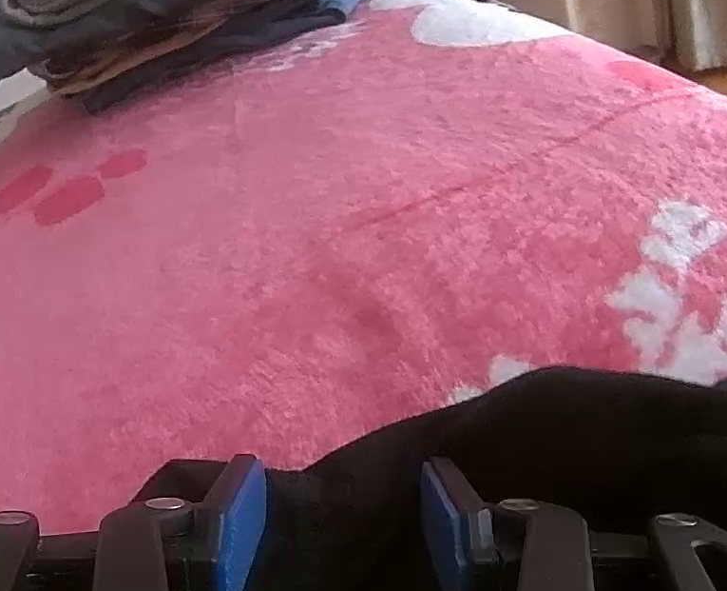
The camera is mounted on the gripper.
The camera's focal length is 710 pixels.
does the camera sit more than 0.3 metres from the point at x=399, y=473 nope
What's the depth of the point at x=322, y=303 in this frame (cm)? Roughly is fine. about 24 centimetres
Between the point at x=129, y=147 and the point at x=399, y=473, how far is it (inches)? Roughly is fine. about 12 inches
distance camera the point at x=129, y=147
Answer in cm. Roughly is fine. about 41 centimetres
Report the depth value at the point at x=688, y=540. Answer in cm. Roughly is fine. about 9 centimetres
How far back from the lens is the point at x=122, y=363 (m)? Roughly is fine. about 0.25 metres
